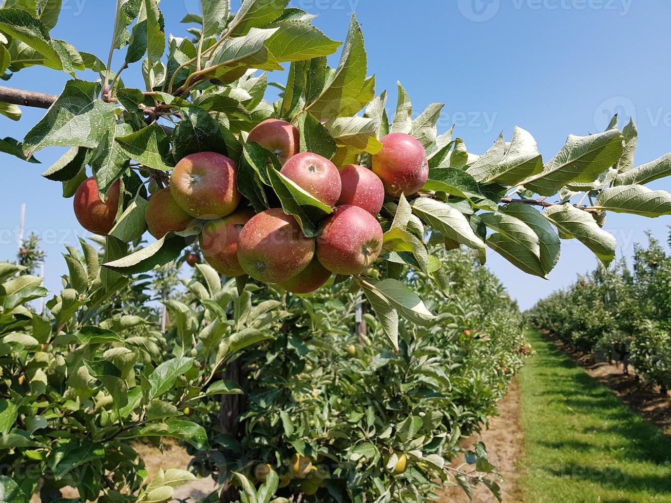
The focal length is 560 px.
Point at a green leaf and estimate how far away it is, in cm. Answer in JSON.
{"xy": [343, 78], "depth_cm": 51.0}
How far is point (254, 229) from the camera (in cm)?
47.0
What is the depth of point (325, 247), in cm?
48.1
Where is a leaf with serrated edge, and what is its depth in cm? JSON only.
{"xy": [578, 161], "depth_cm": 60.5}
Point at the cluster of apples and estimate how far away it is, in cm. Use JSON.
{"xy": [275, 229], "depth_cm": 46.8}
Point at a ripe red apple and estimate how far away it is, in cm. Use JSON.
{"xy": [273, 247], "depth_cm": 46.2}
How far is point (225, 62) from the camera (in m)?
0.52
